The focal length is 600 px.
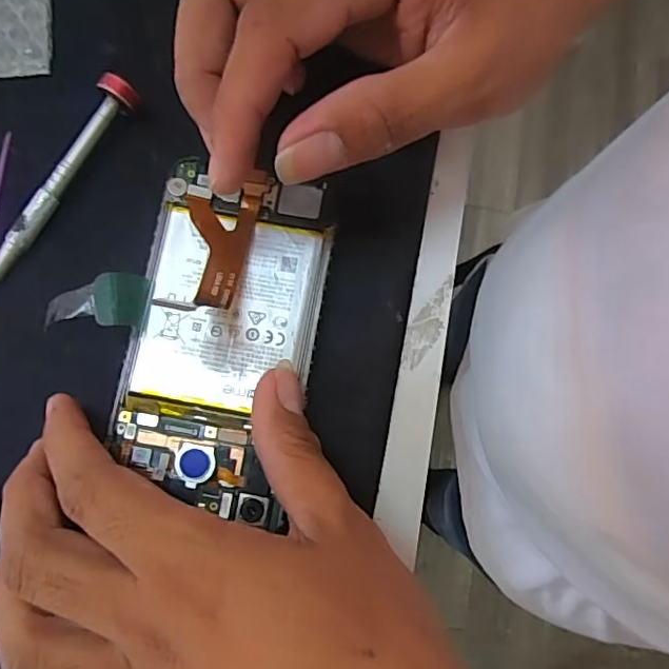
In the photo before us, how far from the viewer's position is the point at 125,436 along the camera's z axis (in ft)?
0.706

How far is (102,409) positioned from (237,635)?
4.35 inches

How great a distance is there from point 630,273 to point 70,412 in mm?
205

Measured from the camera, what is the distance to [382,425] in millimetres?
231

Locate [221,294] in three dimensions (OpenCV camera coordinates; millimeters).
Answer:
(-41, -14, 216)

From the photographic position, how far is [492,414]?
37.2cm

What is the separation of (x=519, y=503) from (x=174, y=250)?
257 millimetres

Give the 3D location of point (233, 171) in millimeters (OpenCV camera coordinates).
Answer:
(-31, -50, 188)

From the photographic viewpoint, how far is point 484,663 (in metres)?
1.163

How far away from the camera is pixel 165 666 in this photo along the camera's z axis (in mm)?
156

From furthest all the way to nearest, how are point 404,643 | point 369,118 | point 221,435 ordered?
1. point 221,435
2. point 369,118
3. point 404,643

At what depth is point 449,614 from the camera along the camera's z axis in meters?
1.197

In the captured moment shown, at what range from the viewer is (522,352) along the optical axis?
32.5 cm

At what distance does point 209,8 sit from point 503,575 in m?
0.412

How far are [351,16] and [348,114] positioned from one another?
0.091 feet

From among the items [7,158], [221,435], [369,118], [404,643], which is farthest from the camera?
[7,158]

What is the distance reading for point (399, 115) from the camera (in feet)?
0.615

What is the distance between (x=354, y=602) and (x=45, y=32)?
250 millimetres

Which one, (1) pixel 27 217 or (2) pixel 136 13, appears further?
(2) pixel 136 13

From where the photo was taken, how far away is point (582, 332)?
259 mm

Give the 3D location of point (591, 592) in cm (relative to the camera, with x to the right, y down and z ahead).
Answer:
(15.0, 15.2, 35.7)

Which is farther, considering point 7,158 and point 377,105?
point 7,158
